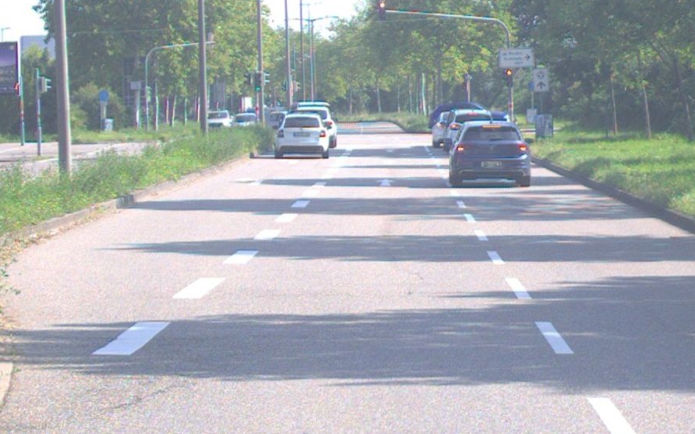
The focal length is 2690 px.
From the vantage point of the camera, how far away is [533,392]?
14965 millimetres

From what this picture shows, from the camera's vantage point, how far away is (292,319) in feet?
66.9

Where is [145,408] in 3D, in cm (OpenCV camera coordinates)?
(-105, 99, 1415)

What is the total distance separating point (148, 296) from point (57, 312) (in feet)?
6.87

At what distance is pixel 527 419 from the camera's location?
13.5 m

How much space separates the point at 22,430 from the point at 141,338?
5606 mm

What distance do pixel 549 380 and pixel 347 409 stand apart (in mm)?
2016

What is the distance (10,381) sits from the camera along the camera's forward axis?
50.2ft

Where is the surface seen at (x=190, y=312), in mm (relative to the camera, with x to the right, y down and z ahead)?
(-1223, 740, 21173)

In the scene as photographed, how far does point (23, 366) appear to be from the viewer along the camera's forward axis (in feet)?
54.2

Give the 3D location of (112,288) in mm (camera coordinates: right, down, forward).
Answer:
(-2113, 639, 24349)

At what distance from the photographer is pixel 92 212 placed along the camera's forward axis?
39532mm

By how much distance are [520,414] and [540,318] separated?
22.4 ft

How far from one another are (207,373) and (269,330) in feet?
10.6

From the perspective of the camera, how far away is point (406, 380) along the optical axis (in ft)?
51.8

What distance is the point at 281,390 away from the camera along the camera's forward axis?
1517 cm

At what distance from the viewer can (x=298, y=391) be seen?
1516cm
